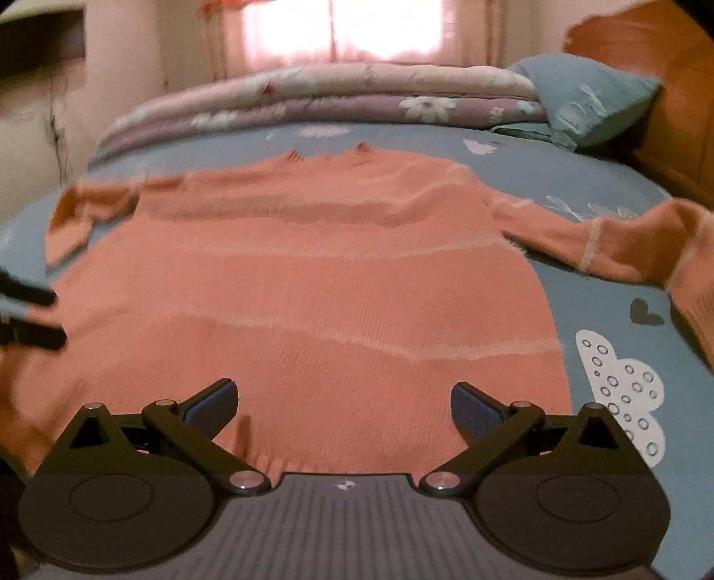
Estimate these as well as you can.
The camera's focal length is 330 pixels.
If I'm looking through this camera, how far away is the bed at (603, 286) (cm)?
23.0

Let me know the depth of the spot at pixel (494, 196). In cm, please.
34.1

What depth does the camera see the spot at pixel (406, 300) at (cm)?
21.5

